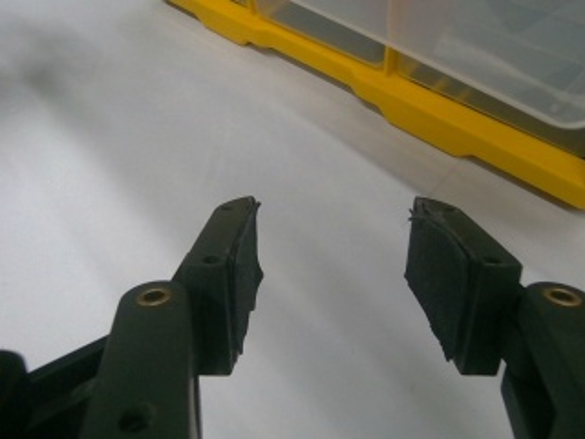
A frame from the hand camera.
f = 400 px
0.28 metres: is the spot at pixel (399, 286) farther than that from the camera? No
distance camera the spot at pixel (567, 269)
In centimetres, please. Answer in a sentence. The spot at pixel (567, 269) appears at a camera distance of 18.6 centimetres.
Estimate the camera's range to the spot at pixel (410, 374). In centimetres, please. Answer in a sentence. The z-distance from the camera to the spot at pixel (410, 374) is 17.2 centimetres.
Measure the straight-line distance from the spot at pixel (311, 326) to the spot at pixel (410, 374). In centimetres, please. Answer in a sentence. The spot at pixel (311, 326) and the spot at pixel (410, 374) sit about 4.9 centimetres from each other.
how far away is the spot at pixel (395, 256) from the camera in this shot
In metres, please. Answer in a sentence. The spot at pixel (395, 256) lies at roughly 0.202 metres from the camera.
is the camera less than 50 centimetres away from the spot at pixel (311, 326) Yes
